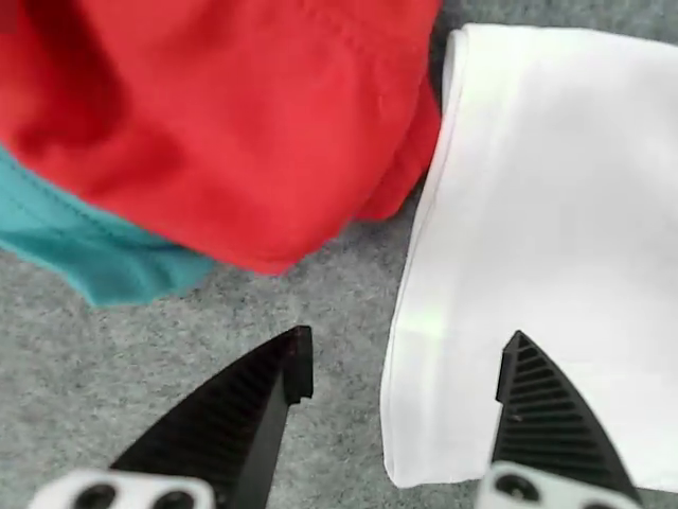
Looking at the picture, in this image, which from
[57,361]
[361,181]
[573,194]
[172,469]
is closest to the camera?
[172,469]

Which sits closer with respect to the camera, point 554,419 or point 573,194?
point 554,419

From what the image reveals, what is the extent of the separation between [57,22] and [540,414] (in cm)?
11.2

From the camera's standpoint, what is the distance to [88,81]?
0.089 metres

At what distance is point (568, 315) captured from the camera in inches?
6.15

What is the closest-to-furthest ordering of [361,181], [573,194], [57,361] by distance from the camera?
[361,181], [573,194], [57,361]

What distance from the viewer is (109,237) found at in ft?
0.357

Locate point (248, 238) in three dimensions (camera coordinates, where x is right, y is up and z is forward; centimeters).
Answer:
(-1.9, 0.3, 11.2)

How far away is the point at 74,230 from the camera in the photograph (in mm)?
105

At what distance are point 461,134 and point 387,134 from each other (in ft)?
0.119

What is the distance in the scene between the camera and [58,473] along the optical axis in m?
0.188

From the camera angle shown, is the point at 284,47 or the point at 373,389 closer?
the point at 284,47

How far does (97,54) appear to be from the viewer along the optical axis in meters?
0.087

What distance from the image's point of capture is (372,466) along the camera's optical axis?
184 mm

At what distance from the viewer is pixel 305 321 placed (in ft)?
0.524

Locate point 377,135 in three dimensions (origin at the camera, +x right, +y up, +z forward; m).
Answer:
(0.010, 0.024, 0.100)

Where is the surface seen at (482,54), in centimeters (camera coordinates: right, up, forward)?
(3.8, 4.8, 11.9)

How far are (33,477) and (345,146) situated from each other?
185mm

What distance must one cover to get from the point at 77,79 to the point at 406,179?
3.05 inches

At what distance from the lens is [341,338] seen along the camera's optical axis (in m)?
0.162

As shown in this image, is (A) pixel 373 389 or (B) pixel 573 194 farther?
(A) pixel 373 389

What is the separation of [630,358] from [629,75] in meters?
0.092

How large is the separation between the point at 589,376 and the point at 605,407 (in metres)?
0.013
